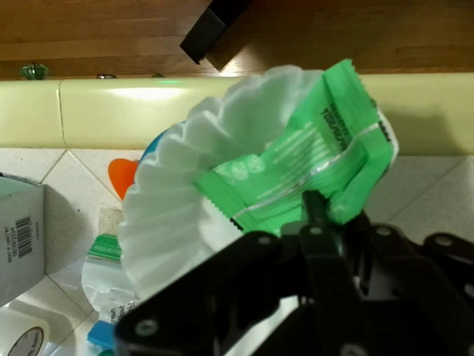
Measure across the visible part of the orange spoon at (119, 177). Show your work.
Real size ~ 2.8 cm
Endpoints: (116, 193), (124, 159)
Size in the image = sqrt((124 - 116)**2 + (193 - 159)**2) = 35 px
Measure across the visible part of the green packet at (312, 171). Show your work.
Real size ~ 4.9 cm
Endpoints: (281, 134), (351, 218)
Size in the image = sqrt((351 - 281)**2 + (218 - 134)**2) = 109 px
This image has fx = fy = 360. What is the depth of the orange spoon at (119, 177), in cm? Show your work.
Distance from the camera = focal length * real size / size in the image = 360 * 2.8 / 35 = 28.8 cm
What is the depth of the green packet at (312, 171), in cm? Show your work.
Distance from the camera = focal length * real size / size in the image = 360 * 4.9 / 109 = 16.2 cm
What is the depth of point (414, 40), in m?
1.05
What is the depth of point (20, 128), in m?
0.30
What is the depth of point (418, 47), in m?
1.05
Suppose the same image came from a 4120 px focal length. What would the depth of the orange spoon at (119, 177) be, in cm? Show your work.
Distance from the camera = focal length * real size / size in the image = 4120 * 2.8 / 35 = 329.6 cm
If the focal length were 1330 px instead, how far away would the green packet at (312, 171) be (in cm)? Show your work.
Distance from the camera = focal length * real size / size in the image = 1330 * 4.9 / 109 = 59.8 cm
